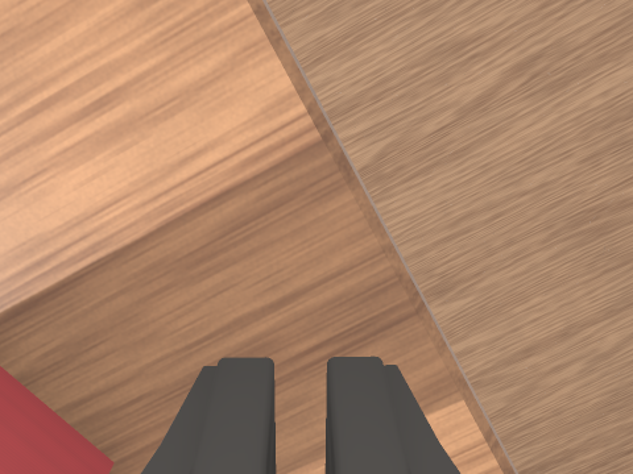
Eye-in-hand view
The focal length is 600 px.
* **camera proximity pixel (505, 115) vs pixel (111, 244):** Pixel (111, 244).
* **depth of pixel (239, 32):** 9 cm.
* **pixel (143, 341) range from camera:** 11 cm.
